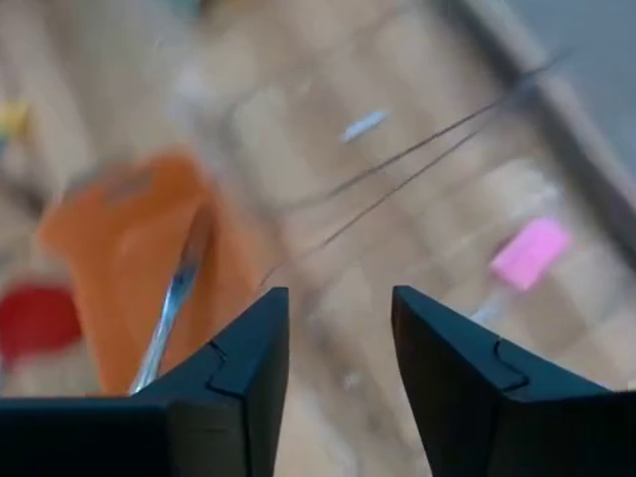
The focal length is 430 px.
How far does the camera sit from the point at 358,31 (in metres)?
0.40

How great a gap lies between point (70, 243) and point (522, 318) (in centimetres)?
35.8

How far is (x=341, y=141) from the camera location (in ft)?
1.25

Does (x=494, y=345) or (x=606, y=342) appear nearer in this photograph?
(x=494, y=345)

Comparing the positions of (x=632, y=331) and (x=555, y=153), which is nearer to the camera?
(x=632, y=331)

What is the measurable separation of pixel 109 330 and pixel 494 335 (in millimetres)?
326

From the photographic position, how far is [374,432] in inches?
12.94

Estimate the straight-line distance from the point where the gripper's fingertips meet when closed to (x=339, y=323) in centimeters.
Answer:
24.5

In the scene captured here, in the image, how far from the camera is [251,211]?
1.240ft

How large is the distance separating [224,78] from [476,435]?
0.40m

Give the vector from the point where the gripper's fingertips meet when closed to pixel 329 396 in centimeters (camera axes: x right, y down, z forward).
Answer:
(0.1, 10.6, 22.8)

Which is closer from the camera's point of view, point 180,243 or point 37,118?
point 180,243

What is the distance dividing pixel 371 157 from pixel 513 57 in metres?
0.15

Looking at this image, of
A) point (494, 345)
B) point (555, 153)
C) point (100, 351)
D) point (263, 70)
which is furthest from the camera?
point (263, 70)

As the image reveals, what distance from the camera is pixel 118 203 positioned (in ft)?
1.14

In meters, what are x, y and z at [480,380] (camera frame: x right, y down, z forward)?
(0.025, 0.022, 0.066)

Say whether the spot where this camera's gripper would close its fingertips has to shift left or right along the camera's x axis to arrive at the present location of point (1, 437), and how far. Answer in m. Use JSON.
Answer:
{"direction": "left", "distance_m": 0.033}

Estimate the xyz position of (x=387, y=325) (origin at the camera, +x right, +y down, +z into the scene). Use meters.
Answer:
(0.055, 0.069, 0.344)

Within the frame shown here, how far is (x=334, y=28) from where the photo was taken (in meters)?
0.41

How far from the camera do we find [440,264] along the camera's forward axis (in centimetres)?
34.9

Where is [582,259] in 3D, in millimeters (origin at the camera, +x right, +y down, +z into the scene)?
(204, 16, 335)

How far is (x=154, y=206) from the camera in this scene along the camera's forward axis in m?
0.37

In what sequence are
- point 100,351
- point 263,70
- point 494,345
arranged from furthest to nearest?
1. point 263,70
2. point 100,351
3. point 494,345

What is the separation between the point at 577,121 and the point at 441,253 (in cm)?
15.5

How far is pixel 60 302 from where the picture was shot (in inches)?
14.49

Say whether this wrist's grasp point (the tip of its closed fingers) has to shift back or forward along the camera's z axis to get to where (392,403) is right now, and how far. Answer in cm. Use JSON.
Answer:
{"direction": "forward", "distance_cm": 22.2}

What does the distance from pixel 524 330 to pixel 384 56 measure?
0.26 meters
